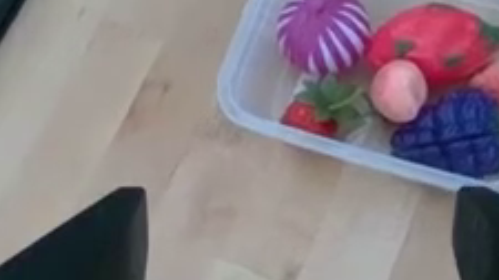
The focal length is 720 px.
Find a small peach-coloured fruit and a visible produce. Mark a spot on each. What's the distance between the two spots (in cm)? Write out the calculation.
Small peach-coloured fruit: at (400, 83), depth ≈ 39.0 cm
Visible produce: at (435, 36), depth ≈ 39.3 cm
Gap in the image plane ≈ 3.3 cm
Depth gap = 39.3 - 39.0 = 0.3 cm
Total distance = sqrt(gap in the image plane^2 + depth gap^2) = sqrt(3.3^2 + 0.3^2) = 3.3 cm
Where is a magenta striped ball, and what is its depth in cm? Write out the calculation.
Location: (320, 30)
Opposite edges: (278, 30), (369, 30)
Size in the image = 369 - 278 = 91 px
Real size ≈ 5.3 cm
Depth = focal length * real size / size in the image = 720 * 5.3 / 91 = 41.9 cm
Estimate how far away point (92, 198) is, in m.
0.443
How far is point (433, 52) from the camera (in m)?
0.393
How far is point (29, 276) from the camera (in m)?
0.075
